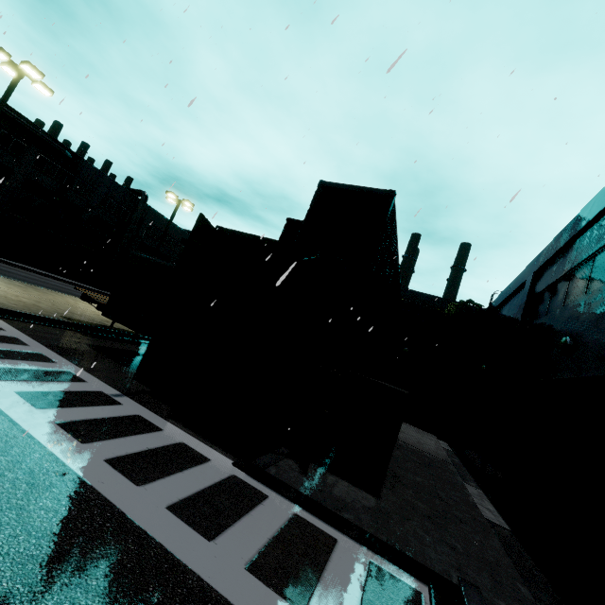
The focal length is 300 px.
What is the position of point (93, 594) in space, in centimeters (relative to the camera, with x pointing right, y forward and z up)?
(-194, 280, -270)

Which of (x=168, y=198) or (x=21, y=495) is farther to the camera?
(x=168, y=198)

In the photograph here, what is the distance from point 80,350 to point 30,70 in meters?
13.2

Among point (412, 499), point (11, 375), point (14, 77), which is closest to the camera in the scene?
point (11, 375)

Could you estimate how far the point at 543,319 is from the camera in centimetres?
1210

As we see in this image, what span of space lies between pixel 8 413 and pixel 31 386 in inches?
60.6

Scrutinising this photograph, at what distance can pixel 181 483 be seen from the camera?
5.05 m

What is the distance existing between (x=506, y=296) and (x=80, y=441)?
21592 millimetres

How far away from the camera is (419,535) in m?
5.89

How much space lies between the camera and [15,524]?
3197 millimetres

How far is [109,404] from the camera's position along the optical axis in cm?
705

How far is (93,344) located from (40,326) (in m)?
1.97

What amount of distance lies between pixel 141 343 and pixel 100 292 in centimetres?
3075

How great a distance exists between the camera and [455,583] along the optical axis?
4746 mm

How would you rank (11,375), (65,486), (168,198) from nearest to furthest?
(65,486) → (11,375) → (168,198)

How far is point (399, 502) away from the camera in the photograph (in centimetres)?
718

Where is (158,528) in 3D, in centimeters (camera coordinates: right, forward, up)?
(-185, 388, -290)

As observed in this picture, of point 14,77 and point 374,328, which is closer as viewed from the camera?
point 374,328

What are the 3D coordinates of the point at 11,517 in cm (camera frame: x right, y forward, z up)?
(-313, 326, -231)

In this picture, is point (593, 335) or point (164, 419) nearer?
point (164, 419)

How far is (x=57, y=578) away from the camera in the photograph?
2822 mm

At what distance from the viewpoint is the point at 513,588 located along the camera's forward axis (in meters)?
5.28

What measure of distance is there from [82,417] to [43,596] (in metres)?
3.95
